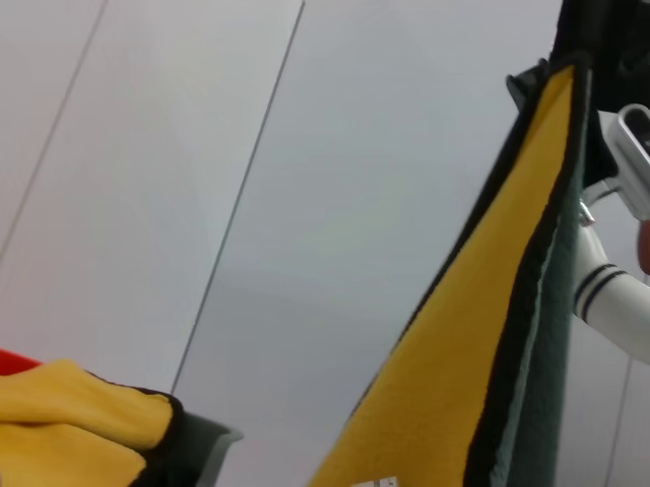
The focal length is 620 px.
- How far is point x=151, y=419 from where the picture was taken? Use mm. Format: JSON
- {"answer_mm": 429}
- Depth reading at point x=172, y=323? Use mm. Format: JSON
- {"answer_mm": 834}
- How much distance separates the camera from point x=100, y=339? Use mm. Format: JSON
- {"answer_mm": 689}
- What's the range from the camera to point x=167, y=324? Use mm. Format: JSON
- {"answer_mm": 823}
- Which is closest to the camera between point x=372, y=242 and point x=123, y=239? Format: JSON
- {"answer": "point x=123, y=239"}
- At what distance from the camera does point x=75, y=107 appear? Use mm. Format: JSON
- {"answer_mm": 588}
